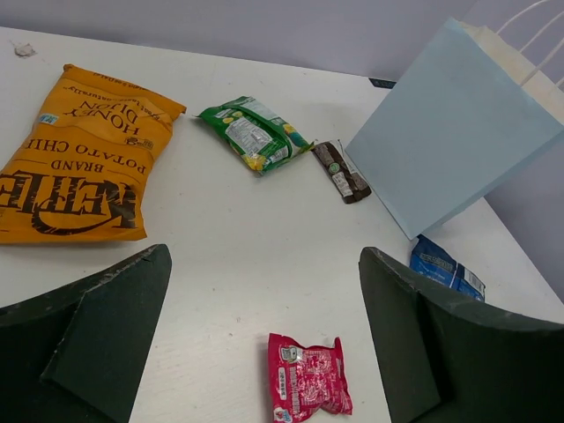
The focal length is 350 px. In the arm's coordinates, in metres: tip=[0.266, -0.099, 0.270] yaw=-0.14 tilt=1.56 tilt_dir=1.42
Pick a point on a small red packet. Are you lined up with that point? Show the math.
Small red packet: pixel (308, 382)
Spot straight below the gripper: (166, 382)
Error right in the image: about 0.147 m
Error up in the image: about 0.010 m
Image right, in the arm's axes = (cos(yaw), sin(yaw)) = (cos(-0.14), sin(-0.14)) = (0.990, -0.140)
Image up, in the arm's axes = (-sin(yaw), cos(yaw)) = (0.140, 0.990)
Move = error right * image right + error up * image up = 0.147 * (0.990, -0.140) + 0.010 * (0.140, 0.990) = (0.147, -0.011) m
Goal = tip + move = (0.266, -0.099) + (0.147, -0.011) = (0.413, -0.110) m
Length of the move = sqrt(0.147^2 + (-0.011)^2) = 0.147 m
Lined up (within 0.02 m)? 0.147 >= 0.02, so no
